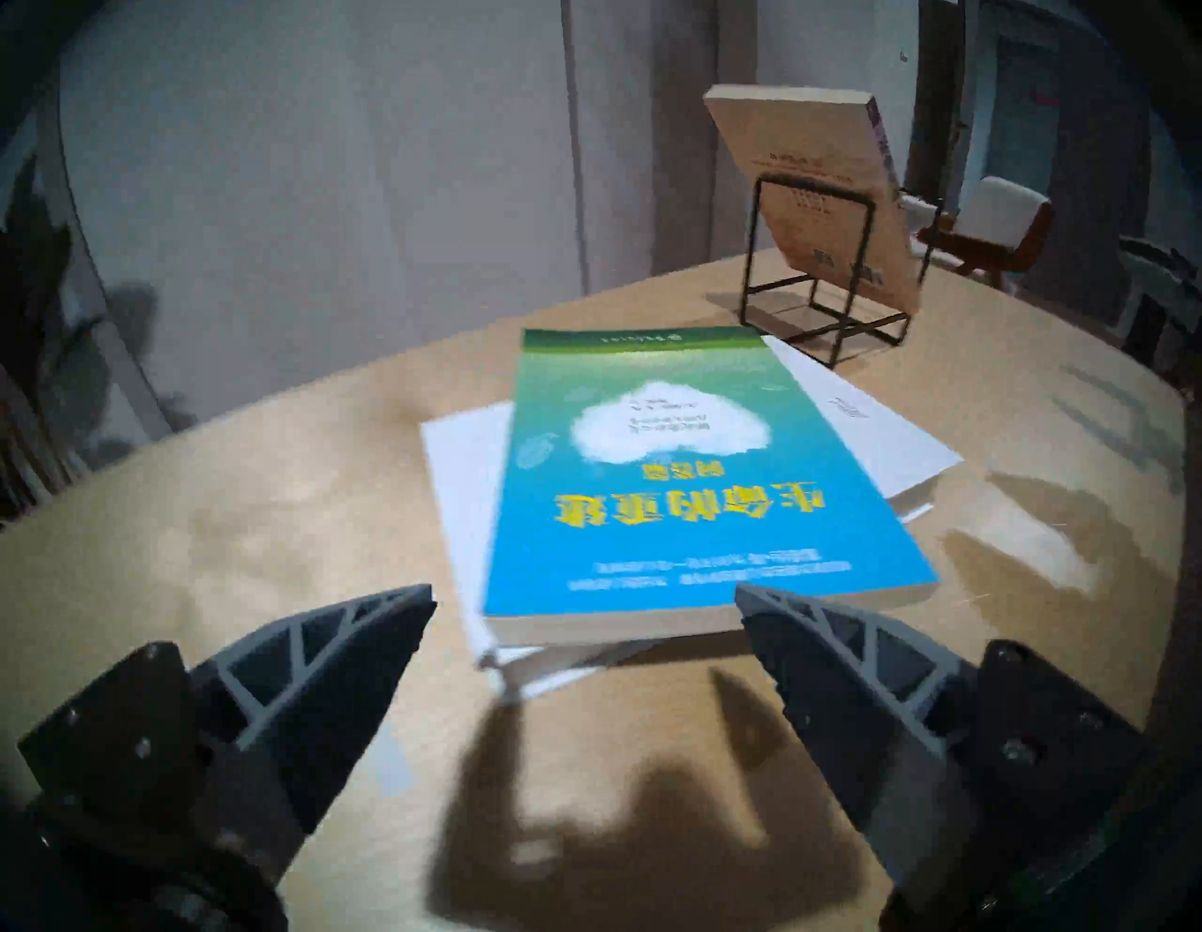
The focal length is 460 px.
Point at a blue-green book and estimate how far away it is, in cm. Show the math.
Location: (674, 470)
Endpoints: (502, 488), (872, 482)
Span in the image = sqrt((872 - 502)^2 + (488 - 482)^2) = 370 px
Real span ≈ 16.8 cm
Depth = focal length * real span / span in the image = 460 * 16.8 / 370 = 20.9 cm
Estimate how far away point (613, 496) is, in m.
0.20
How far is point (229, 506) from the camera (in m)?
0.29
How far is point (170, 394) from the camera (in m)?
1.09
